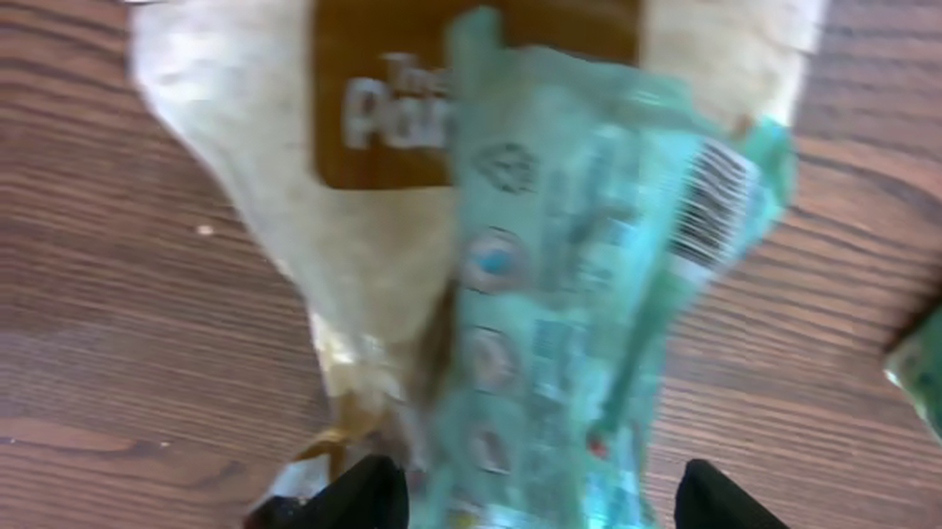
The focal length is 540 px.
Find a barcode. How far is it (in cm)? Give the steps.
Position in the image: (723, 173)
Edge pixels: (697, 264), (733, 151)
Size in pixels = √((733 - 697)² + (264 - 151)²) = 119 px
Real size ≈ 2.4 cm
Distance from the camera = focal length × real size / size in pixels = 540 × 2.4 / 119 = 10.9 cm
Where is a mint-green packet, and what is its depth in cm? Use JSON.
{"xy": [616, 203], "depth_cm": 10.3}
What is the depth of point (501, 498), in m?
0.120
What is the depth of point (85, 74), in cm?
14.7
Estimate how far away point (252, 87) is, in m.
0.111
